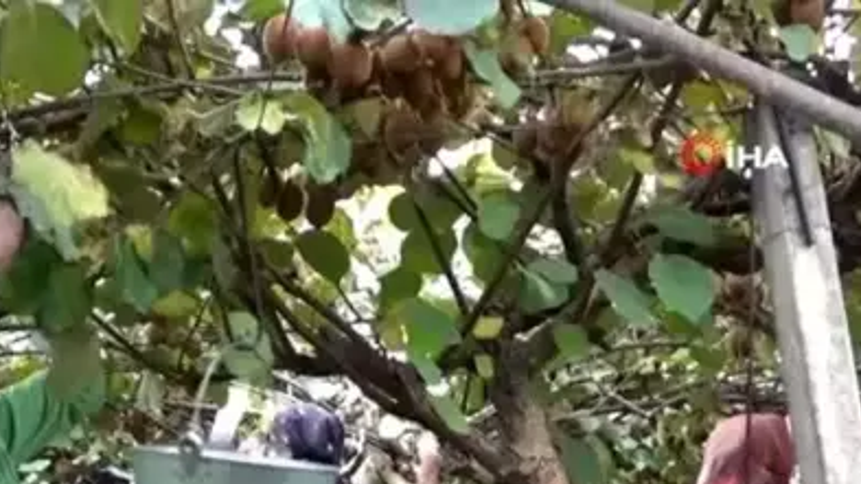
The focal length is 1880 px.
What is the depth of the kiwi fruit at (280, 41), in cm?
154.9
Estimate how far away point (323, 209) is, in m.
1.912
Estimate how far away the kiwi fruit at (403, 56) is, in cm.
147.1
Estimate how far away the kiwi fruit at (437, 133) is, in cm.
160.2
